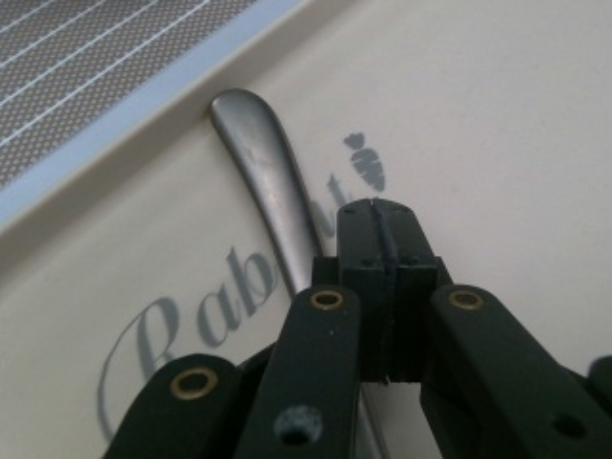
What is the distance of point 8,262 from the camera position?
0.355 feet

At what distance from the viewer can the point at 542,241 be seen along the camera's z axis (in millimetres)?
115

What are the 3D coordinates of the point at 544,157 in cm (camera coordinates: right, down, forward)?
(7.4, -2.2, 12.4)

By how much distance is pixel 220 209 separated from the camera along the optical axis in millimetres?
118

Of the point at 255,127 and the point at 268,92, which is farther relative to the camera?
the point at 268,92

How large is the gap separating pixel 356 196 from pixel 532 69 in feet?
0.256

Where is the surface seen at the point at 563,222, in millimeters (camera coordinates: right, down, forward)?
(76, -2, 117)

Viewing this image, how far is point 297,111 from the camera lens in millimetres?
129

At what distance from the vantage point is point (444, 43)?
0.139m

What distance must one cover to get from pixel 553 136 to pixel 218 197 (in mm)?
106

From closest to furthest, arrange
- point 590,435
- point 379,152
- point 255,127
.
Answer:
point 590,435 < point 255,127 < point 379,152

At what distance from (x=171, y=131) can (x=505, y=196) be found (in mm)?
100

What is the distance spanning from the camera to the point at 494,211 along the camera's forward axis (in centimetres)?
11.8

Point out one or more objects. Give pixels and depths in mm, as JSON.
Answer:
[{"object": "utensil handle", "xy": [261, 163], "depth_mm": 104}]

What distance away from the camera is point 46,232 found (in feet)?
0.367

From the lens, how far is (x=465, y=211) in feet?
0.388

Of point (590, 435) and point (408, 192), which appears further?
point (408, 192)

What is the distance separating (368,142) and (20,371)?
0.109 metres
